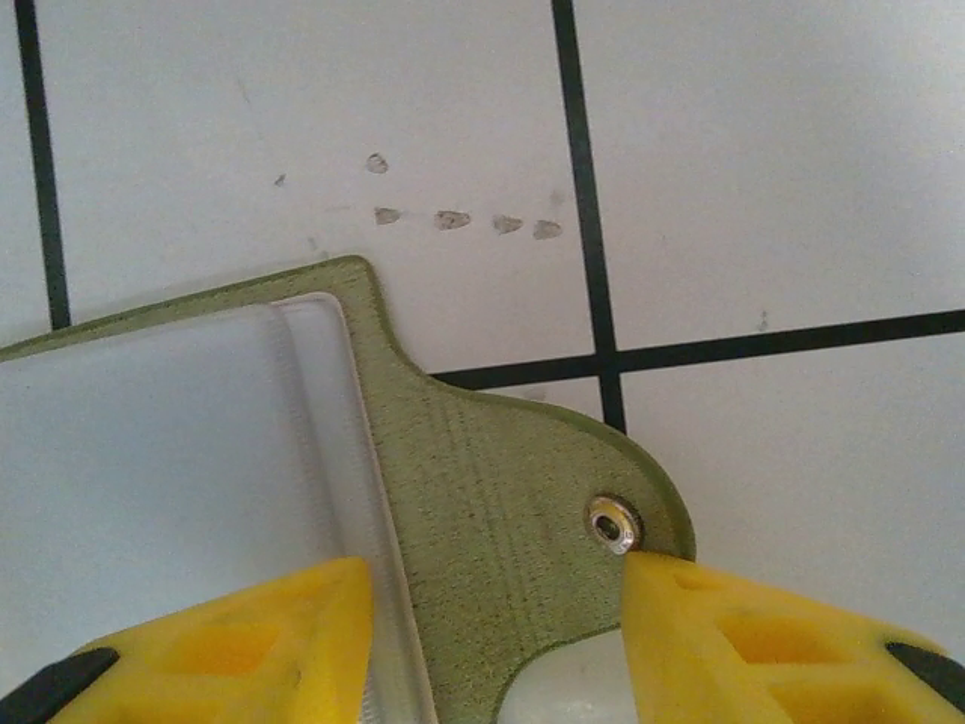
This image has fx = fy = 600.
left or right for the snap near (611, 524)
Right
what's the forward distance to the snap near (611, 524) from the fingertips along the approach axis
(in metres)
Approx. 0.013 m
